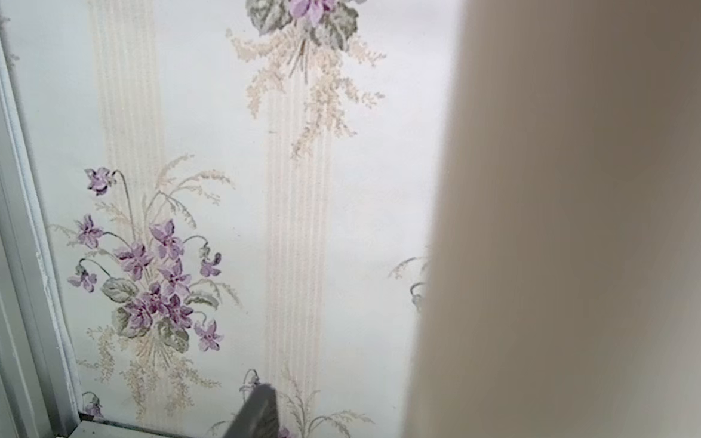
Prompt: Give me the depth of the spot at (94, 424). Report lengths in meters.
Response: 0.334 meters

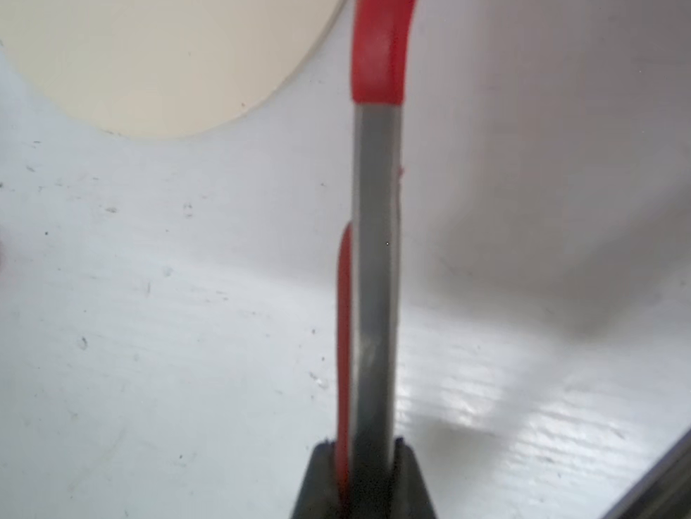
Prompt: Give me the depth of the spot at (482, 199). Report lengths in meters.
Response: 0.126 meters

